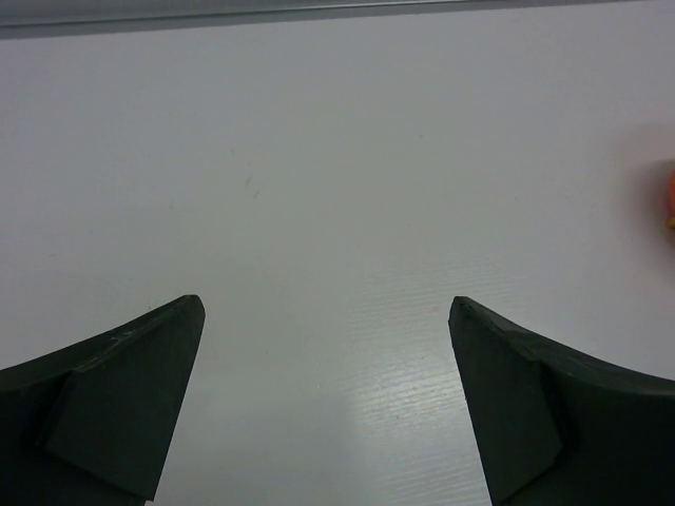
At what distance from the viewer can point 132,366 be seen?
0.101 m

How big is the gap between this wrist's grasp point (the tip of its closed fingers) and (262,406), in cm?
19.1

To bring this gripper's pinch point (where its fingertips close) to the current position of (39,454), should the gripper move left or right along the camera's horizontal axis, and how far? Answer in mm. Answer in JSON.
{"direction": "left", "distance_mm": 46}

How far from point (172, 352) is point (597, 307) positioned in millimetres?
359

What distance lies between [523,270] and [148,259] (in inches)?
12.88

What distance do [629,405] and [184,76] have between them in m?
0.481

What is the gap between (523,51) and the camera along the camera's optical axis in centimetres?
48.3

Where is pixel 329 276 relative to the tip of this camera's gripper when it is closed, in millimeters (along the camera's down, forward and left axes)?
(-1, 203, 3)

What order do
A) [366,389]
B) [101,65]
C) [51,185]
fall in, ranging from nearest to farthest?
[366,389], [51,185], [101,65]

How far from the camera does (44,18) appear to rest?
1.588 feet

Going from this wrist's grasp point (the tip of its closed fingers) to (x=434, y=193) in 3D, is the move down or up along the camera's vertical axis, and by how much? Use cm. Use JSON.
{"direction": "up", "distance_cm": 7.8}

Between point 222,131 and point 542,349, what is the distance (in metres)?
0.385

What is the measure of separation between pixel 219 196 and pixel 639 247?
395 mm

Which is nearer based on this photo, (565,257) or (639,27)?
(565,257)

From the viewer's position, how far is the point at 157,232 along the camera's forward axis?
36.0 cm

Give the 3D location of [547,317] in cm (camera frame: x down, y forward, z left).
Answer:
(5.1, 34.9, -17.7)

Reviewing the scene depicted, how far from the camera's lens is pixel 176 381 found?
12.8 centimetres

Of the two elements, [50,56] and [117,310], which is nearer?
[117,310]

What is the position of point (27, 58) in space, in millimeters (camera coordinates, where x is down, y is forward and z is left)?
(-212, 432, 331)

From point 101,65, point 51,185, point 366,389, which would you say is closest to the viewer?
point 366,389

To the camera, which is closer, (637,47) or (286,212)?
(286,212)

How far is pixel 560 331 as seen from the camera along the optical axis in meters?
0.345

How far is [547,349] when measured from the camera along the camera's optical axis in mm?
93

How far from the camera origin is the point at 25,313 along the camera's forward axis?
324 millimetres

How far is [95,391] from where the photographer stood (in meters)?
0.086

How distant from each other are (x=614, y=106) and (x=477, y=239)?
0.249m

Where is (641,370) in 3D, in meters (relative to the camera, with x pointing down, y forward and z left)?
(0.092, 0.334, -0.248)
